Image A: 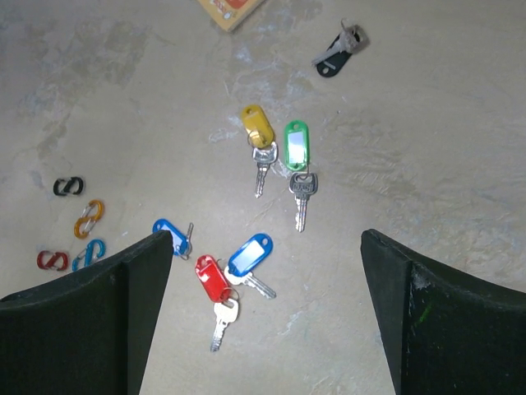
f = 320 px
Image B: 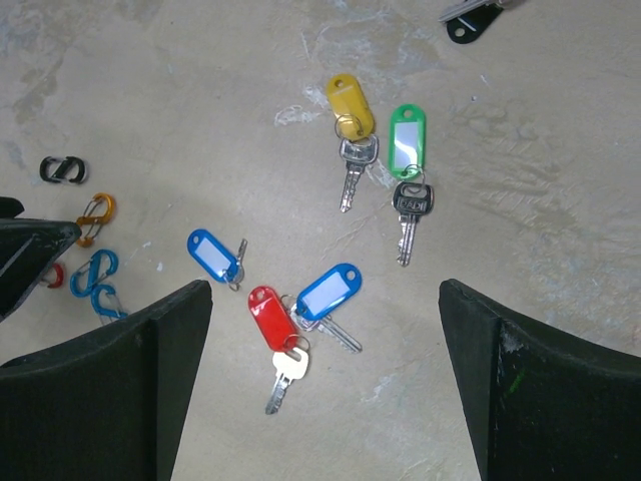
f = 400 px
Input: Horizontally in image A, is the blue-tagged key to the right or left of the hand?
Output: left
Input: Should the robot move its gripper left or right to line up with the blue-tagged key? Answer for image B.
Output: left
